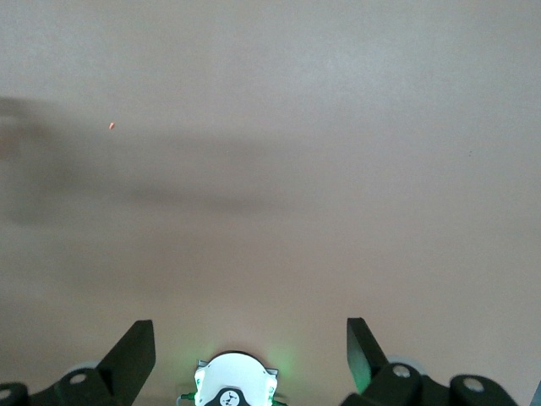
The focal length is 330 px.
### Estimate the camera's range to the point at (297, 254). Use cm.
About 65.7 cm.

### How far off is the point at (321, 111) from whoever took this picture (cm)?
Around 57.0 cm.

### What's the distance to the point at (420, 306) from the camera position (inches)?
Looks like 26.9 in.

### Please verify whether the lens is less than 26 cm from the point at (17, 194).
no

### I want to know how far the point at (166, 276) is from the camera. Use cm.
Depth: 68.9 cm.

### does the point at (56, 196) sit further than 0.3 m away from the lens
yes

